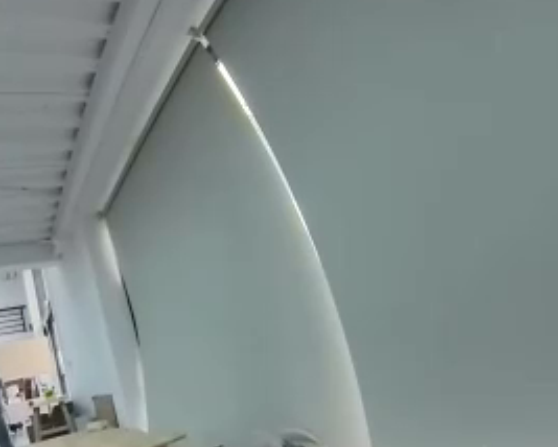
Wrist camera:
how far past the spot at pixel 184,63 is the spot at pixel 78,184, depth-wise
Reply in plain English.
Answer: Something like 0.58 m.
What depth would a depth sensor at the camera report for the spot at pixel 402,366? Reply in plain English.
Answer: Looks like 0.98 m.
What's the as-the-crow-flies distance from the spot at pixel 187,431 to the spot at pixel 93,245? Reply in plain English.
Answer: About 1.71 m, straight-line.
how far between the spot at pixel 184,63 and the spot at pixel 78,184
Reply in plain English.
Answer: ~1.34 m
Measure the straight-line distance from the spot at pixel 295,308 to the spot at pixel 402,366. Reply in plain English.
Answer: My estimate is 0.47 m.
How far is the spot at pixel 187,431 from where the picture was taken? Reply in plain English.
Answer: Maybe 1.77 m.
If you measured from the camera, how much farther would the spot at pixel 93,245 be than the spot at pixel 295,308? Reply in plain English.
Answer: Depth difference is 1.06 m.
What distance separates the spot at pixel 138,406 from the camera? Reply in plain English.
Answer: 1.97 m, roughly.
